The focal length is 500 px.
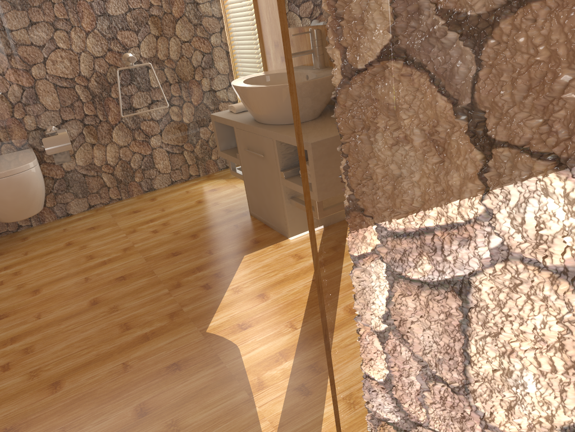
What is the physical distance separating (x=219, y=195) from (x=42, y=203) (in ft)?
3.54

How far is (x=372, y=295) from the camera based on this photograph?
1.87 feet

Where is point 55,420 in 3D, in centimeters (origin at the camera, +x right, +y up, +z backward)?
(-74, -66, -160)

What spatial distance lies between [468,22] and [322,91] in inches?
8.0

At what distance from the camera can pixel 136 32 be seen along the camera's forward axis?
3276 mm

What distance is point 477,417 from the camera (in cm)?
47

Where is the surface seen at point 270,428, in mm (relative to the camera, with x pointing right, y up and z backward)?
(-50, -614, -1440)

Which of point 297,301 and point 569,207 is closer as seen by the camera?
point 569,207

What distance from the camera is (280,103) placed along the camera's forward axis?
2351mm

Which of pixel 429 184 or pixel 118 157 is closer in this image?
pixel 429 184

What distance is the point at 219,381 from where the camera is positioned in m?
1.66

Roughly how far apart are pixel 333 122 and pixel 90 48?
3.09 metres

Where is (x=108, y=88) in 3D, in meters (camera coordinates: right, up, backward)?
(-1.18, 0.84, -3.28)

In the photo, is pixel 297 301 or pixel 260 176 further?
pixel 260 176

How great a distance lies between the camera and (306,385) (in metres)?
1.58

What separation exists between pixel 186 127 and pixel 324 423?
2651 millimetres

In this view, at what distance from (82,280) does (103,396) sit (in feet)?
3.10

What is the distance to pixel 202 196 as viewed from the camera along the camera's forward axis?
11.1ft

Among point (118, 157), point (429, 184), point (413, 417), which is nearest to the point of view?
point (429, 184)

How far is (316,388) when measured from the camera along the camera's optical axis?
1.56m

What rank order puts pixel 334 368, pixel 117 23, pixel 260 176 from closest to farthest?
pixel 334 368 < pixel 260 176 < pixel 117 23

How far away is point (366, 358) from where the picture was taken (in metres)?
0.63

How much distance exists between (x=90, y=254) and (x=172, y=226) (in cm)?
48
